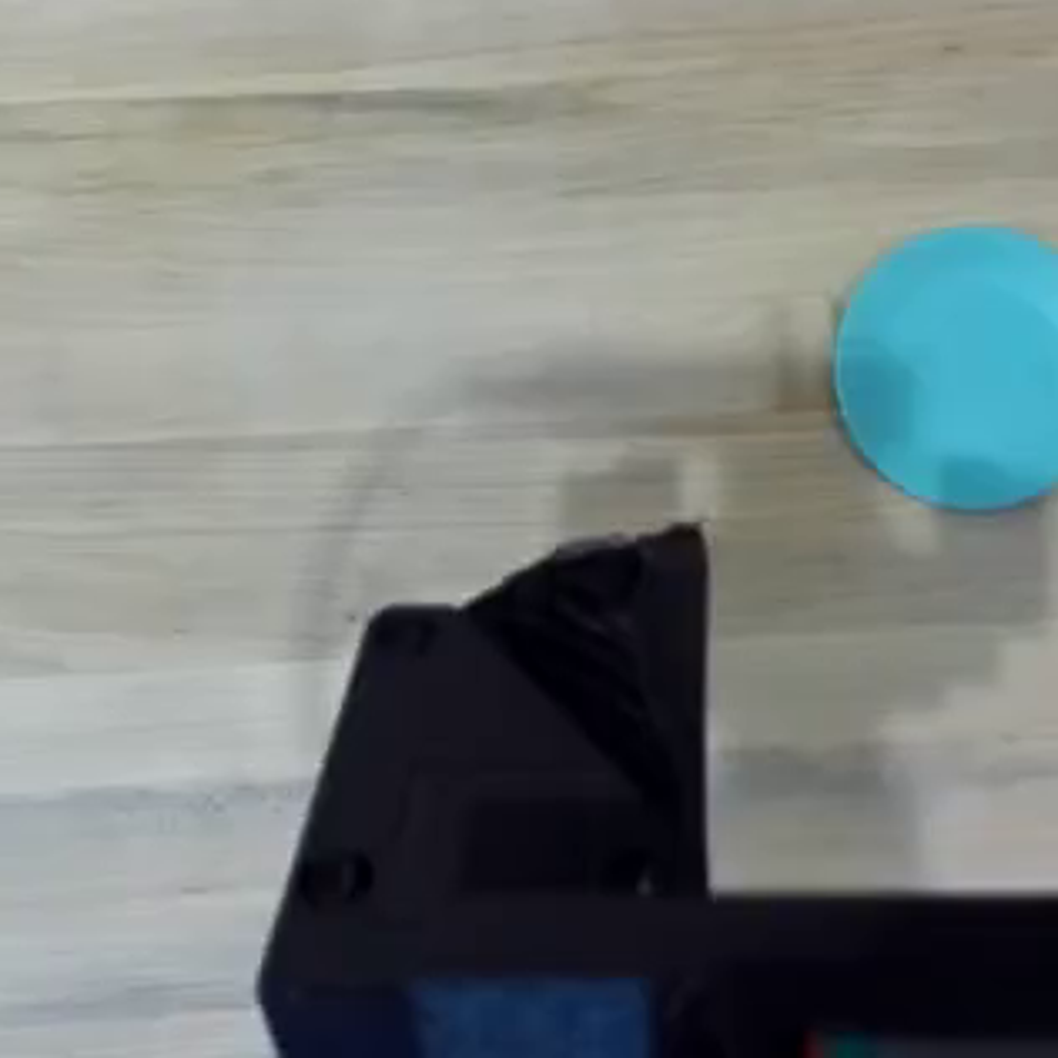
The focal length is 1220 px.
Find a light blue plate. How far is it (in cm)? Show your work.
Location: (972, 336)
Opposite edges: (974, 229), (974, 510)
Size in the image = 510 - 229 = 281 px
Physical size ≈ 11.5 cm
Depth = focal length · physical size / size in the image = 1220 · 11.5 / 281 = 49.9 cm
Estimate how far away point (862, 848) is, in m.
0.50
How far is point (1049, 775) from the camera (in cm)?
50.3
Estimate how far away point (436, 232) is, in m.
0.50
